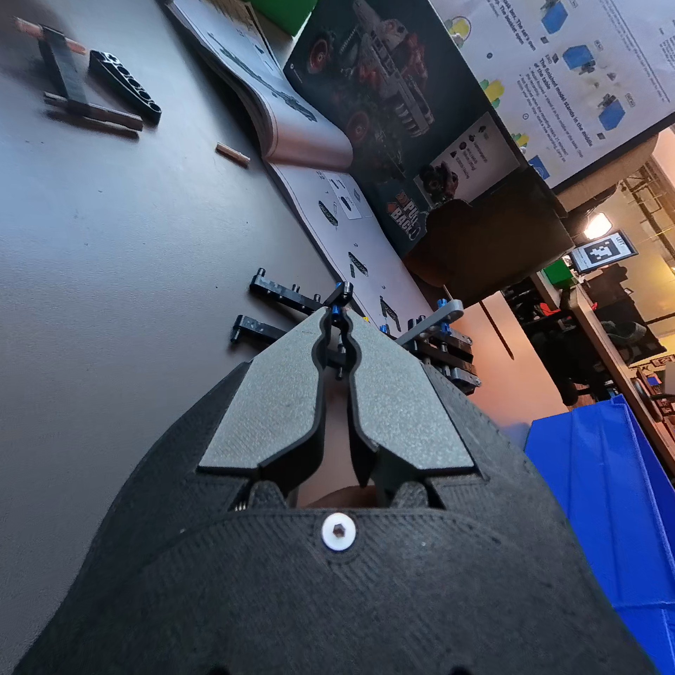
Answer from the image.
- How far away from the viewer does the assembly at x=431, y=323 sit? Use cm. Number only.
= 16.2
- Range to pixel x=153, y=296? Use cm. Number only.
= 13.6
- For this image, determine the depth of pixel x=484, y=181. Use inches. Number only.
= 10.2
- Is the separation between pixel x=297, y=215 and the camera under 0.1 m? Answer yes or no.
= No
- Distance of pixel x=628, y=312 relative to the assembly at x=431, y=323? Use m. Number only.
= 2.637
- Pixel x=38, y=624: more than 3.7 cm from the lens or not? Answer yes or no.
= Yes
